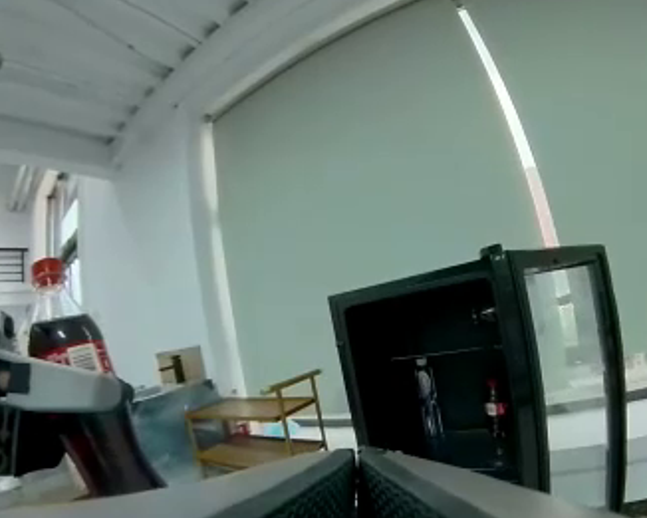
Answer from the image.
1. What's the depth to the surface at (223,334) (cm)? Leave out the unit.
181.5
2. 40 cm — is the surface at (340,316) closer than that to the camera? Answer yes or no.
no
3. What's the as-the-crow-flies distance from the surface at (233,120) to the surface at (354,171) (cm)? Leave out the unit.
113.7
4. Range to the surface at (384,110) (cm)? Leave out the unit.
146.3
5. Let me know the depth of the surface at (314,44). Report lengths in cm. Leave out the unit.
172.4
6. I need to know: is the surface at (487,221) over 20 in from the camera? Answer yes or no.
yes
